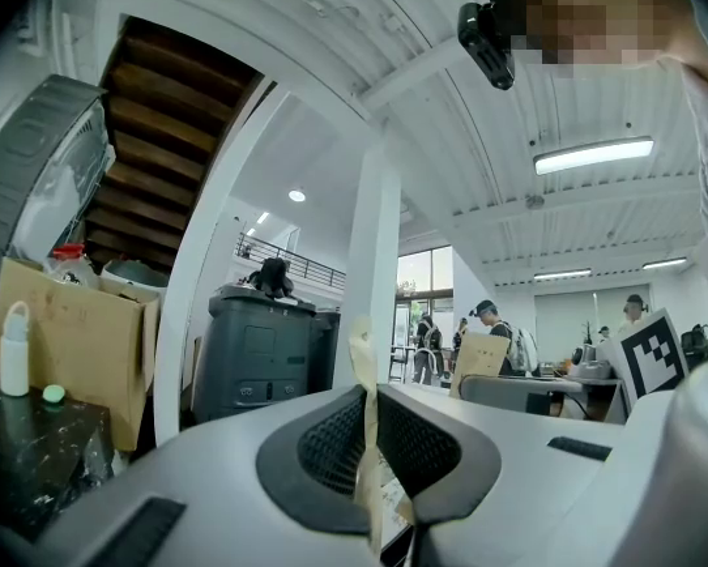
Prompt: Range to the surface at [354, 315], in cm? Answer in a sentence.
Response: Seen from the camera, the surface at [354, 315] lies at a depth of 108.4 centimeters.

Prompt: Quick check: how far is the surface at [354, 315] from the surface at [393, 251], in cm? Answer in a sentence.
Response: A string stretched from the surface at [354, 315] to the surface at [393, 251] would measure 47.6 centimeters.

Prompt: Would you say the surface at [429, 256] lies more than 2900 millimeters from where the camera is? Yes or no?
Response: Yes.

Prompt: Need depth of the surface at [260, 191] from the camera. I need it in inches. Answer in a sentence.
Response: The surface at [260, 191] sits 242.9 inches from the camera.

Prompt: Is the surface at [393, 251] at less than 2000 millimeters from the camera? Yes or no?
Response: Yes.

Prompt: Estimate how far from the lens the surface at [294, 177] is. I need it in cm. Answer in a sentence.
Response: Seen from the camera, the surface at [294, 177] lies at a depth of 575.0 centimeters.

